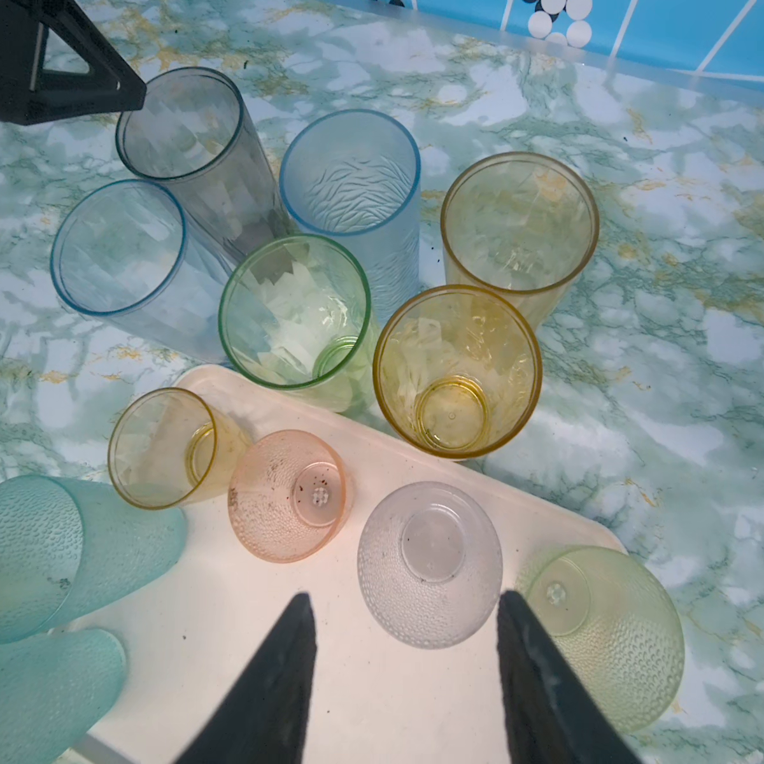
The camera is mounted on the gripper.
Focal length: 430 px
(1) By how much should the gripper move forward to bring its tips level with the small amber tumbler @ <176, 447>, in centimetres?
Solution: The small amber tumbler @ <176, 447> is 21.3 cm ahead.
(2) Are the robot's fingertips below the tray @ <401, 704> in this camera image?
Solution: No.
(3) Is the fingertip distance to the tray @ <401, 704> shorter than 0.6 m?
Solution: yes
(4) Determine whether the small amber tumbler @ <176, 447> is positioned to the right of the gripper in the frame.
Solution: no
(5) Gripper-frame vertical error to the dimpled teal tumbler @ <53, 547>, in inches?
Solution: The gripper's vertical error to the dimpled teal tumbler @ <53, 547>, expressed in its own frame, is 4.4 in down.
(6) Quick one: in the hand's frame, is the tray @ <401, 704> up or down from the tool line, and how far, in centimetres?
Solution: The up/down offset of the tray @ <401, 704> from the tool axis, in the gripper's frame, is 23.8 cm down.
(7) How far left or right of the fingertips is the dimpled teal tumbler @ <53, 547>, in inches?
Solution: About 8.0 in left, I think.
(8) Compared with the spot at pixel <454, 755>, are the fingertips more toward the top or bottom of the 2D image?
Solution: The fingertips are closer to the top edge than the spot at pixel <454, 755>.
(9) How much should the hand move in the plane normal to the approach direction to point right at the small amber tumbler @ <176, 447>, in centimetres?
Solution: In the gripper frame, pointing the fingers straight at the small amber tumbler @ <176, 447> calls for a shift of 17.4 cm left and 11.3 cm down.
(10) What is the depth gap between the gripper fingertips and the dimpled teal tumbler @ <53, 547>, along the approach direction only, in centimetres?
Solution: The dimpled teal tumbler @ <53, 547>: 12.0 cm.
